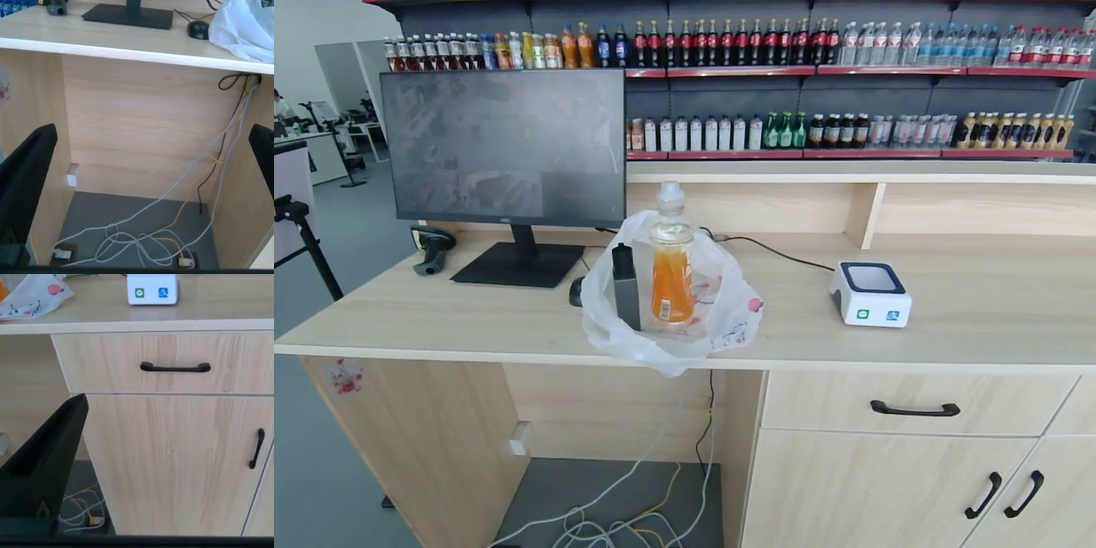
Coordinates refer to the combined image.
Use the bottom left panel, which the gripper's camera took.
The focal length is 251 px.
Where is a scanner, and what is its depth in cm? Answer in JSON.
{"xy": [151, 289], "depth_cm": 46.5}
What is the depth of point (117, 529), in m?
0.935
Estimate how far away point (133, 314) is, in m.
0.449
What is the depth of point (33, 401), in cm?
115.2
